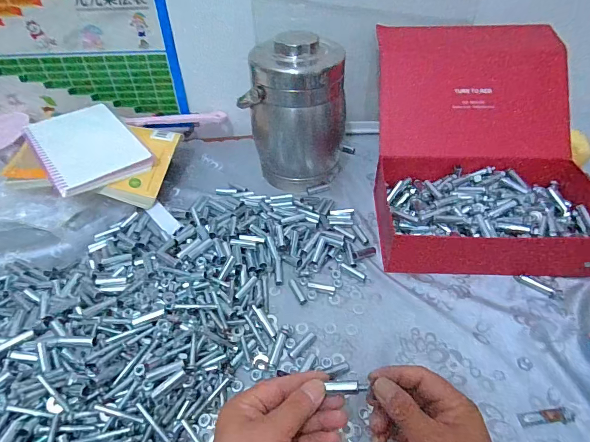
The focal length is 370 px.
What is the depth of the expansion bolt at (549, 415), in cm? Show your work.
Opposite edges: (517, 419), (574, 414)
Real size: about 5.8 cm
Apparent size = sqrt((574 - 517)^2 + (419 - 414)^2) = 57 px
Depth = focal length * real size / apparent size = 370 * 5.8 / 57 = 37.6 cm
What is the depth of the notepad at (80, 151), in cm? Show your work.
Opposite edges: (24, 130), (152, 163)
Real size: about 22.9 cm
Apparent size = sqrt((152 - 24)^2 + (163 - 130)^2) = 132 px
Depth = focal length * real size / apparent size = 370 * 22.9 / 132 = 64.2 cm
